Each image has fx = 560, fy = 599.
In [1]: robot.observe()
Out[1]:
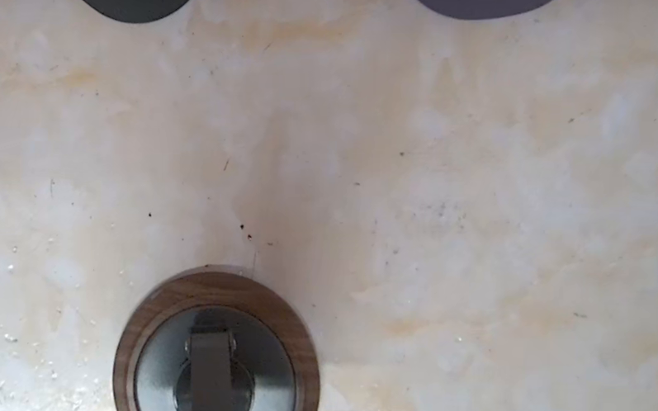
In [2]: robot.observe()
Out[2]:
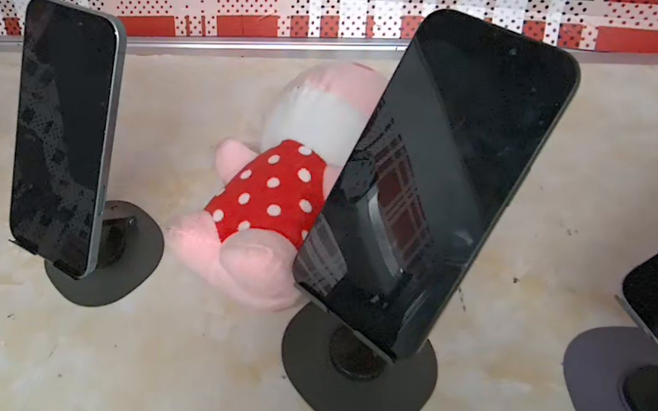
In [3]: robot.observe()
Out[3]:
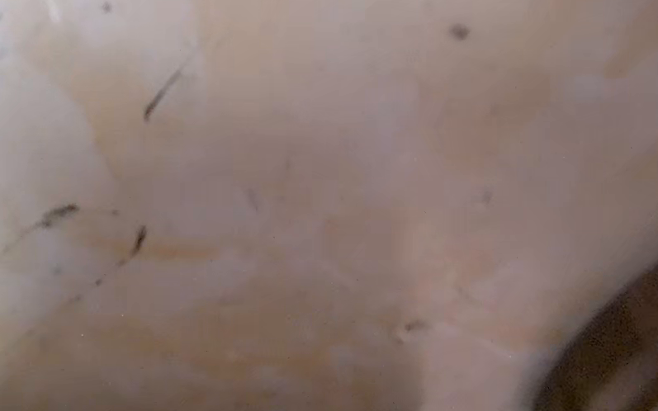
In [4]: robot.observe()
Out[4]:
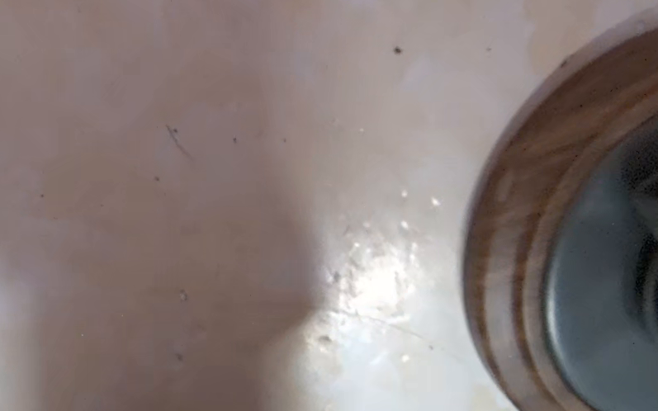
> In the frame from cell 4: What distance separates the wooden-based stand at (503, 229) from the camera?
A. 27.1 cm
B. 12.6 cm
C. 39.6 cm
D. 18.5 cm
B
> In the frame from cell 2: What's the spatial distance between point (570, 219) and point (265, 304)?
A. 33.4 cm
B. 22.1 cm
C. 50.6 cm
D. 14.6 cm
B
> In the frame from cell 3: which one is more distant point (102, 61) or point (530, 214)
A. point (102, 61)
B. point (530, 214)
B
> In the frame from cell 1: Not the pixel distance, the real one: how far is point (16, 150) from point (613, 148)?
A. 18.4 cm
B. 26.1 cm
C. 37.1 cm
B
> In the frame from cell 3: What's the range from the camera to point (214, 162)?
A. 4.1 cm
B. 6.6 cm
B
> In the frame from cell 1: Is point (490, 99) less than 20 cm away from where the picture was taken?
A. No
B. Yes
A
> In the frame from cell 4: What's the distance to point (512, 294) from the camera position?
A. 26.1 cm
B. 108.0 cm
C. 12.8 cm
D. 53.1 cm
C
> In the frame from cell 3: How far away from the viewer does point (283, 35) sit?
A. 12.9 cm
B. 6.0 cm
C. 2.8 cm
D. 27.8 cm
B
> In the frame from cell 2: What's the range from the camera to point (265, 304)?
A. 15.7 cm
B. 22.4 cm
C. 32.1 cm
C
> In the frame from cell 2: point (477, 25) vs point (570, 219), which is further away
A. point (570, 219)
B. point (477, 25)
A
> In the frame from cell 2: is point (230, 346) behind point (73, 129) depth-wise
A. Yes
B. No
A
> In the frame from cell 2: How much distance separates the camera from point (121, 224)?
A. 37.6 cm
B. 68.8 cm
A
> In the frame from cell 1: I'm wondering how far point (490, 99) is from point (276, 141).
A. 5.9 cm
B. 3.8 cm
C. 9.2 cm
C
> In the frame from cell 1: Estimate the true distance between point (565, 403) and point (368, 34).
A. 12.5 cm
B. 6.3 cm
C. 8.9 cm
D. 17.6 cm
D
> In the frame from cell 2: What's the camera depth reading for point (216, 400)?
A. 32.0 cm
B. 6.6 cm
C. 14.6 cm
A
